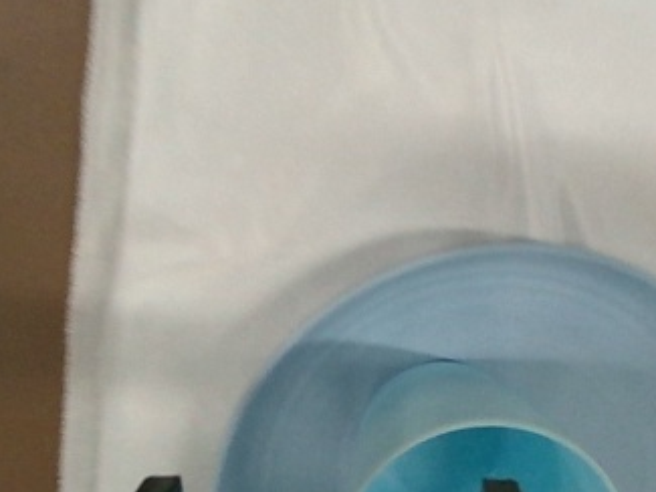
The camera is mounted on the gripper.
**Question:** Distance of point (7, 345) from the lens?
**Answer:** 27.1 centimetres.

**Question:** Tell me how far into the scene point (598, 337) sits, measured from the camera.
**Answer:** 26.4 centimetres.

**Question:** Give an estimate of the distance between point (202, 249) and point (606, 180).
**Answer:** 13.8 centimetres.

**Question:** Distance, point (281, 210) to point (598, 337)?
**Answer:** 11.7 centimetres.

